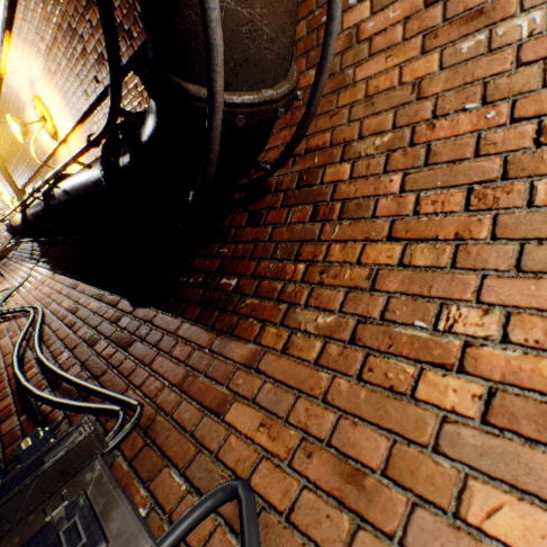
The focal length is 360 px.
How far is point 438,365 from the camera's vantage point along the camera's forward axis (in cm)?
92

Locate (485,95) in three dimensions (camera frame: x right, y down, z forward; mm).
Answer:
(670, -568, 1122)

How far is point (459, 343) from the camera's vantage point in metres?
0.91

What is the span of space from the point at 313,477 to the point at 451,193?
890mm

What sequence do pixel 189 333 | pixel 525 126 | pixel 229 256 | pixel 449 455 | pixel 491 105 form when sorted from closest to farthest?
pixel 449 455 < pixel 525 126 < pixel 491 105 < pixel 189 333 < pixel 229 256

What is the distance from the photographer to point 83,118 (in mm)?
4746

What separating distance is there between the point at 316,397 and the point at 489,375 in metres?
0.44

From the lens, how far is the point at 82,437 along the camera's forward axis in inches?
49.0

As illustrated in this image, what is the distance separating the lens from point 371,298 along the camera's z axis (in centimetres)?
115

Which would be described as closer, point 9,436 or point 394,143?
point 394,143

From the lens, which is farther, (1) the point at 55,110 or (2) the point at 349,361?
(1) the point at 55,110

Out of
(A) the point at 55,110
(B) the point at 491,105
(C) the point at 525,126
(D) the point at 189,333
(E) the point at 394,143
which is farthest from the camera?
(A) the point at 55,110

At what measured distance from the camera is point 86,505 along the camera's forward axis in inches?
35.0

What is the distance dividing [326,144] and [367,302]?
2.69 feet

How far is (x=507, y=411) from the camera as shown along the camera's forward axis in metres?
0.78

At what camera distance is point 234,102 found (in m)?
1.03

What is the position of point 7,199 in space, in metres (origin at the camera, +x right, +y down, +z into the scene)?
(-10.96, -3.07, 14.19)

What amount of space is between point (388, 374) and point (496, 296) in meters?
0.33

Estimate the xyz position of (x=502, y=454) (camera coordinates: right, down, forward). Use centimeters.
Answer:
(44, 34, 74)

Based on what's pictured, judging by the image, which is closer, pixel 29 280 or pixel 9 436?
pixel 9 436

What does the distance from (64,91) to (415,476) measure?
18.5 ft

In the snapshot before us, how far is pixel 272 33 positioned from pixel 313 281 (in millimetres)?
823

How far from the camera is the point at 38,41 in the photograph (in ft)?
14.3
